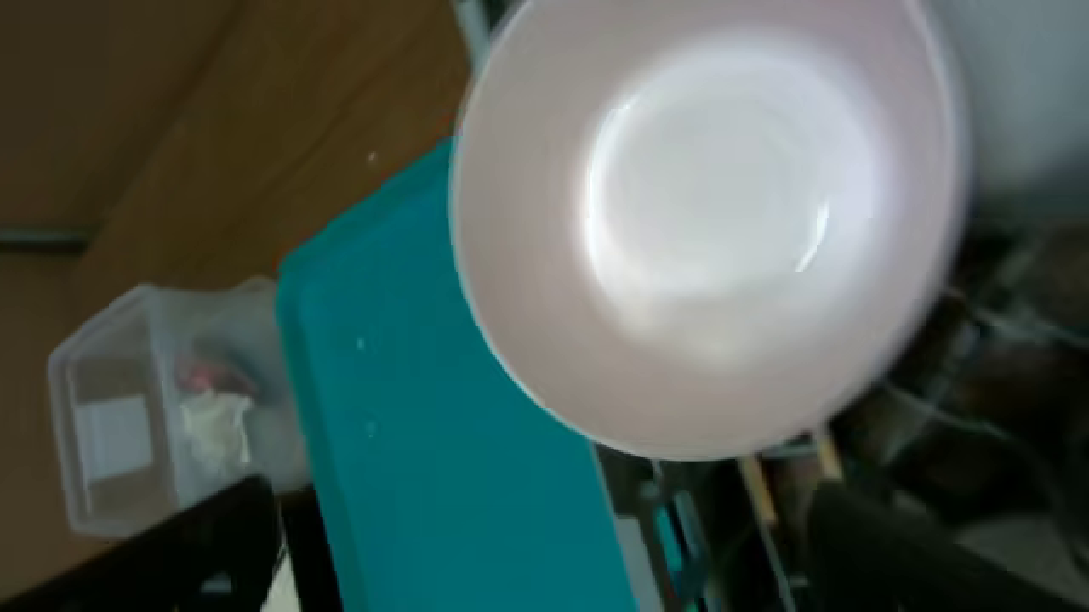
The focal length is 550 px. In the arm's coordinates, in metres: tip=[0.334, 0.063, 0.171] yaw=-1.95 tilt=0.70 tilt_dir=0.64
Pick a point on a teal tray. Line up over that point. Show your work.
Teal tray: pixel (467, 515)
Spot straight below the gripper: (640, 444)
Gap right in the image: about -0.185 m
Gap up in the image: about -0.123 m
Image right, in the arm's axes = (cos(yaw), sin(yaw)) = (cos(-1.95), sin(-1.95)) = (-0.370, -0.929)
Image up, in the arm's axes = (-sin(yaw), cos(yaw)) = (0.929, -0.370)
Move = gap right * image right + gap up * image up = -0.185 * (-0.370, -0.929) + (-0.123) * (0.929, -0.370) = (-0.046, 0.217) m
Goal = tip + move = (0.334, 0.063) + (-0.046, 0.217) = (0.288, 0.280) m
Length of the move = sqrt((-0.046)^2 + 0.217^2) = 0.222 m
Already lined up (within 0.02 m)? 0.222 >= 0.02, so no
